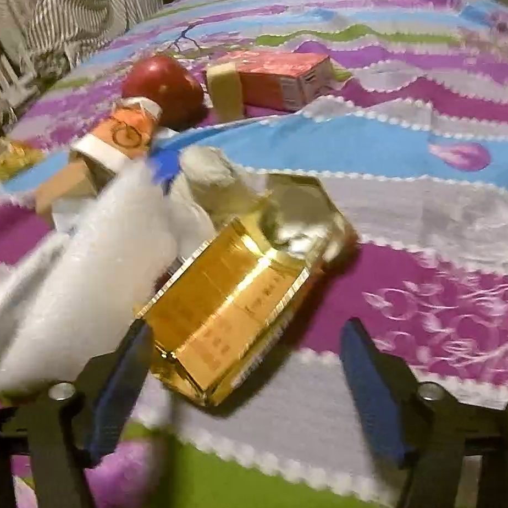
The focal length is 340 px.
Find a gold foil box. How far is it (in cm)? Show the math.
Pixel: (242, 296)
Edge pixels: (203, 247), (288, 325)
Span in the image = sqrt((288 - 203)**2 + (325 - 247)**2) = 115 px
Actual span ~ 4.5 cm
Depth = focal length * actual span / span in the image = 340 * 4.5 / 115 = 13.3 cm
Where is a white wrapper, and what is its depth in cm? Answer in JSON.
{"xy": [66, 296], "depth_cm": 11.8}
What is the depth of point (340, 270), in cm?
15.4
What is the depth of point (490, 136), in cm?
19.5
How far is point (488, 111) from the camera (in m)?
0.216
